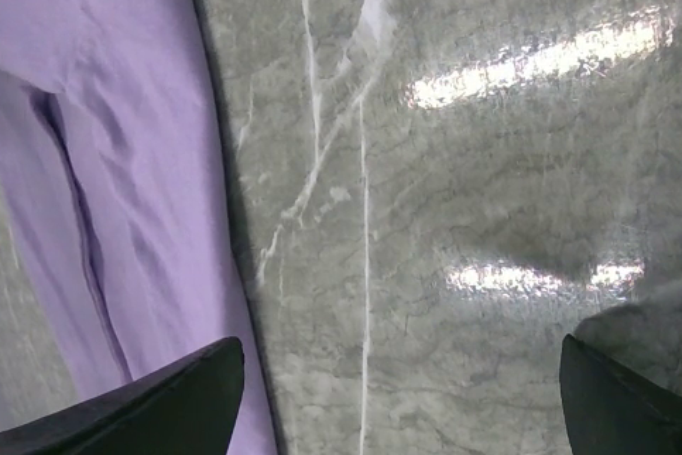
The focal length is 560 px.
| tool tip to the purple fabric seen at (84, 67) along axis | 14.4 centimeters |
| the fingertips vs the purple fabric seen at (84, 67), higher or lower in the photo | lower |
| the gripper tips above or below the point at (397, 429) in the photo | above |
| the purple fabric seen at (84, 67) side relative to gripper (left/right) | left |
